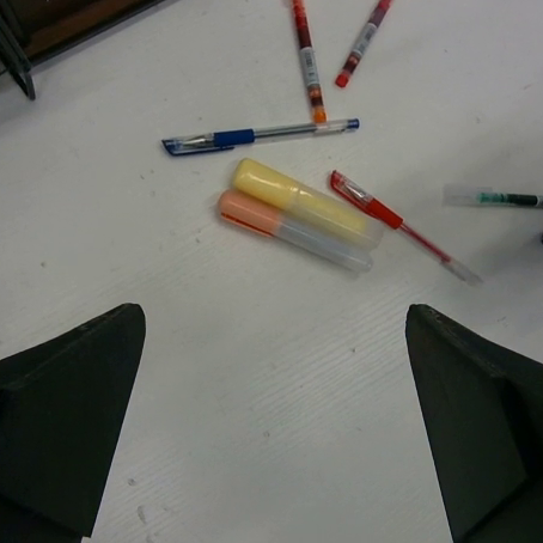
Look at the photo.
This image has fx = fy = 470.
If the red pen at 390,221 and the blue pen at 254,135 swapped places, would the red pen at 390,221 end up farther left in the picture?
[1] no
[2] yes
[2]

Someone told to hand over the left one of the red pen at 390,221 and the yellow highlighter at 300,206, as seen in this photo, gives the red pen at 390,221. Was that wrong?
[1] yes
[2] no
[1]

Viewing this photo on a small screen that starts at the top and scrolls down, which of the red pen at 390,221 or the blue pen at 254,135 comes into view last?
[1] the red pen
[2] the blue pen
[1]

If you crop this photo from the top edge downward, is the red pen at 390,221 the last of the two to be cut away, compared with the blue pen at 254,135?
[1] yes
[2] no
[1]

